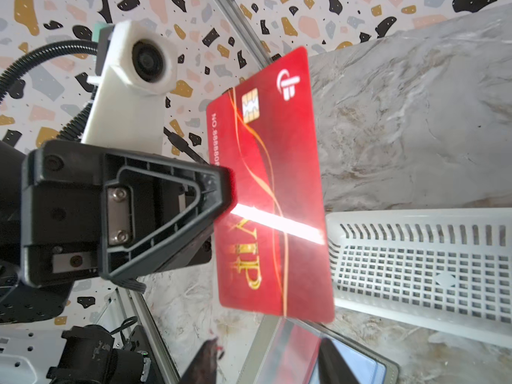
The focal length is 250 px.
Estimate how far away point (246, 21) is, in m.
0.716
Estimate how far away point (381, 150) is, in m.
0.382
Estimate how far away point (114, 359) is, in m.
0.416
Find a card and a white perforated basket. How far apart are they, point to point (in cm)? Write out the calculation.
Card: pixel (271, 237), depth: about 9.6 cm
White perforated basket: pixel (441, 270), depth: about 26.0 cm
Difference in the image plane: about 18.5 cm
Depth difference = 26.0 - 9.6 = 16.4 cm
Straight-line distance = sqrt(difference in the image plane^2 + depth difference^2) = sqrt(18.5^2 + 16.4^2) = 24.7 cm
